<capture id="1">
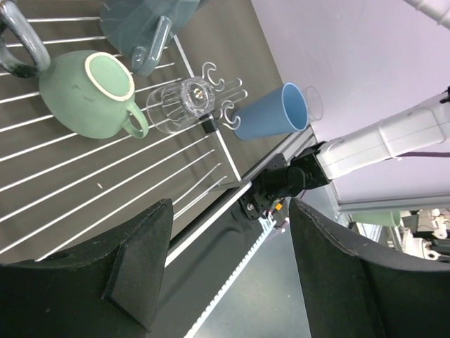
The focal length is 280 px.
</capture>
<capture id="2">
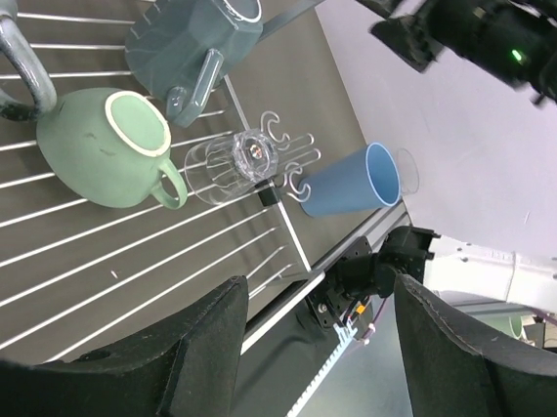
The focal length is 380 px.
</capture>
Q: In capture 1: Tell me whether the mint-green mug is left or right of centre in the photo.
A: Left
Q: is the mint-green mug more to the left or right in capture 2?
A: Left
